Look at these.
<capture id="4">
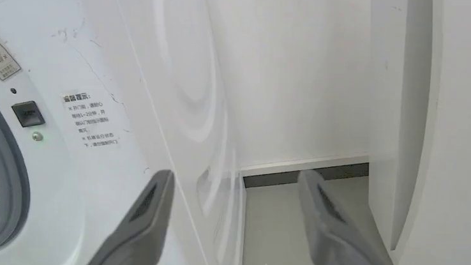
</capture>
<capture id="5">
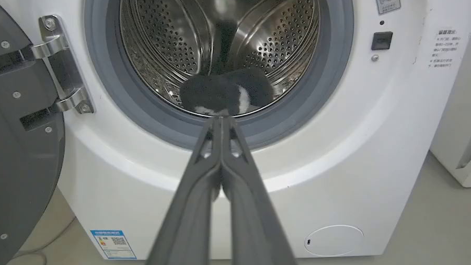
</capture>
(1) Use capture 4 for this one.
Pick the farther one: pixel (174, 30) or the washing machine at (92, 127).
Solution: pixel (174, 30)
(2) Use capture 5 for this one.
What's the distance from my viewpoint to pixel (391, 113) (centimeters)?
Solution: 35.0 centimetres
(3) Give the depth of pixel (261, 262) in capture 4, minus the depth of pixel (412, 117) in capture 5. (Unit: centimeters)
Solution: 31.7 centimetres
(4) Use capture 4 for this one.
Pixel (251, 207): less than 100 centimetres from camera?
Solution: yes
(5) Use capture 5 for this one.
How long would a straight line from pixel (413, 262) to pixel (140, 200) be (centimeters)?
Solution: 58.5 centimetres
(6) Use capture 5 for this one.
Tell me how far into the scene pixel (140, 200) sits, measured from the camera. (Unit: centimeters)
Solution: 46.2 centimetres
